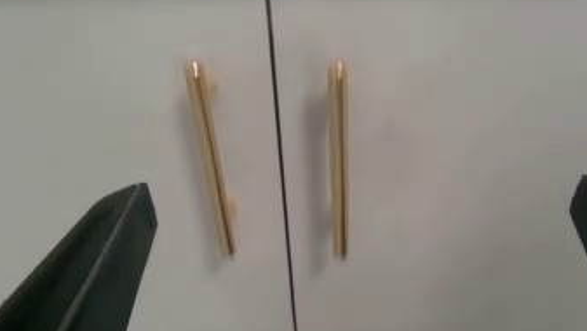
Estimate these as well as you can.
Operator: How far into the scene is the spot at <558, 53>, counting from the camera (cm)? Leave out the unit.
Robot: 32.6
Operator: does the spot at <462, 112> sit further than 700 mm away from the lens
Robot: No.
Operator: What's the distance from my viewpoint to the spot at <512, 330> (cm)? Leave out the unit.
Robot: 48.5
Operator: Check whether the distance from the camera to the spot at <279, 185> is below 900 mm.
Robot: Yes.
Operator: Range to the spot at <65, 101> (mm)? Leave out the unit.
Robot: 366
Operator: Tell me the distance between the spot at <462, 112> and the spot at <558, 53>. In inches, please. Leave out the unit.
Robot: 2.5
